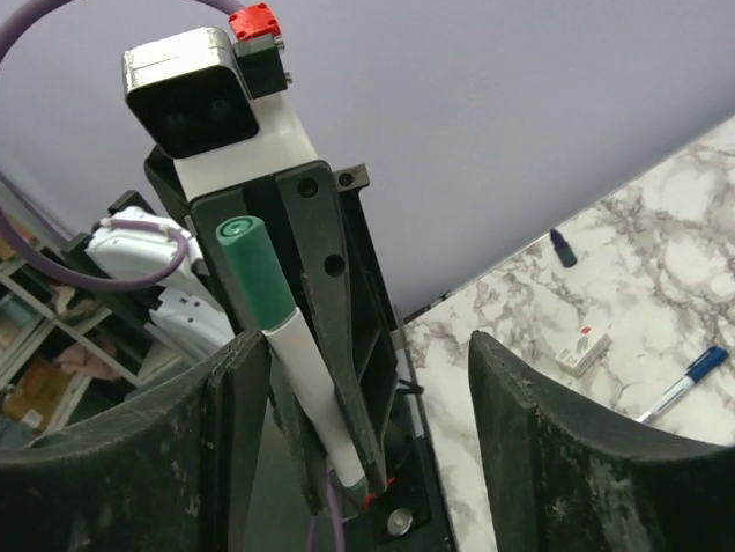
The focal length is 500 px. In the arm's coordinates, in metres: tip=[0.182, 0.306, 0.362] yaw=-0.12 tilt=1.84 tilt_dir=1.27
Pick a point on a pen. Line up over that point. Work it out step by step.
Pen: pixel (316, 384)
Spot straight below the gripper: (368, 341)
Error right in the picture ≈ -0.022 m
Error up in the picture ≈ -0.002 m
Picture right, in the arm's axes = (cos(yaw), sin(yaw)) = (cos(-0.12), sin(-0.12)) = (0.993, -0.120)
Picture up, in the arm's axes = (-sin(yaw), cos(yaw)) = (0.120, 0.993)
Move = error right * picture right + error up * picture up = -0.022 * (0.993, -0.120) + (-0.002) * (0.120, 0.993) = (-0.022, 0.001) m
New position = tip + move = (0.182, 0.306) + (-0.022, 0.001) = (0.160, 0.307) m
Distance to move = sqrt((-0.022)^2 + 0.001^2) = 0.022 m
Already lined up (within 0.02 m)? 0.022 >= 0.02, so no
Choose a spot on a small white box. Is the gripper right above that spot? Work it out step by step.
Small white box: pixel (583, 345)
Spot straight below the gripper: (368, 341)
Error right in the picture ≈ 0.047 m
Error up in the picture ≈ 0.300 m
Picture right, in the arm's axes = (cos(yaw), sin(yaw)) = (cos(-0.12), sin(-0.12)) = (0.993, -0.120)
Picture up, in the arm's axes = (-sin(yaw), cos(yaw)) = (0.120, 0.993)
Move = error right * picture right + error up * picture up = 0.047 * (0.993, -0.120) + 0.300 * (0.120, 0.993) = (0.083, 0.292) m
New position = tip + move = (0.182, 0.306) + (0.083, 0.292) = (0.265, 0.598) m
Distance to move = sqrt(0.083^2 + 0.292^2) = 0.304 m
Lined up (within 0.02 m)? 0.304 >= 0.02, so no
